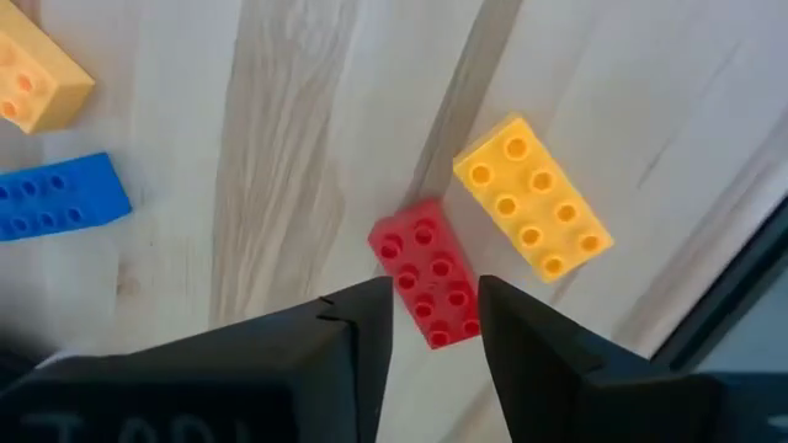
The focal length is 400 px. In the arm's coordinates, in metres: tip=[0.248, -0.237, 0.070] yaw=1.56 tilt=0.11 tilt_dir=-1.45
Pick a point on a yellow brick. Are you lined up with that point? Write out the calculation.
Yellow brick: pixel (532, 197)
Spot straight below the gripper: (439, 215)
Error right in the picture: about 0.037 m
Error up in the picture: about 0.008 m
Picture right, in the arm's axes = (cos(yaw), sin(yaw)) = (cos(1.56), sin(1.56)) = (0.011, 1.000)
Picture up, in the arm's axes = (-sin(yaw), cos(yaw)) = (-1.000, 0.011)
Move = error right * picture right + error up * picture up = 0.037 * (0.011, 1.000) + 0.008 * (-1.000, 0.011) = (-0.008, 0.037) m
Target = tip + move = (0.248, -0.237) + (-0.008, 0.037) = (0.240, -0.200) m
Length of the move = sqrt((-0.008)^2 + 0.037^2) = 0.038 m
Lined up (within 0.02 m)? 0.038 >= 0.02, so no
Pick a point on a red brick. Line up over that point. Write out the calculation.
Red brick: pixel (425, 277)
Spot straight below the gripper: (439, 215)
Error right in the picture: about -0.006 m
Error up in the picture: about -0.027 m
Picture right, in the arm's axes = (cos(yaw), sin(yaw)) = (cos(1.56), sin(1.56)) = (0.011, 1.000)
Picture up, in the arm's axes = (-sin(yaw), cos(yaw)) = (-1.000, 0.011)
Move = error right * picture right + error up * picture up = -0.006 * (0.011, 1.000) + (-0.027) * (-1.000, 0.011) = (0.027, -0.006) m
Target = tip + move = (0.248, -0.237) + (0.027, -0.006) = (0.275, -0.243) m
Length of the move = sqrt(0.027^2 + (-0.006)^2) = 0.028 m
Lined up already (within 0.02 m)? 0.028 >= 0.02, so no
